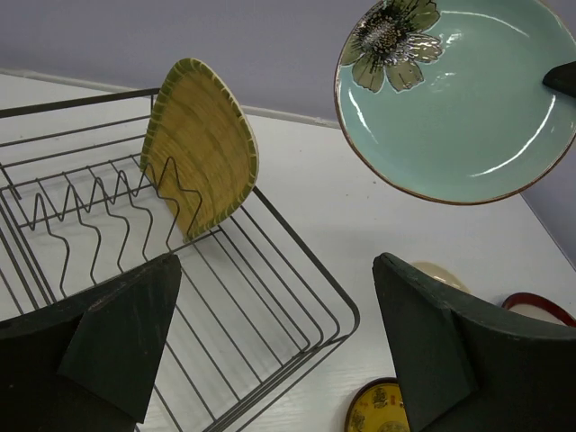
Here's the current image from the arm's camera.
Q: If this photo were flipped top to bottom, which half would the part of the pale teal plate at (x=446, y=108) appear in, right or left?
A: Right
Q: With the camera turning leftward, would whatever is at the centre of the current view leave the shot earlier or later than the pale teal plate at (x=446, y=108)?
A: Later
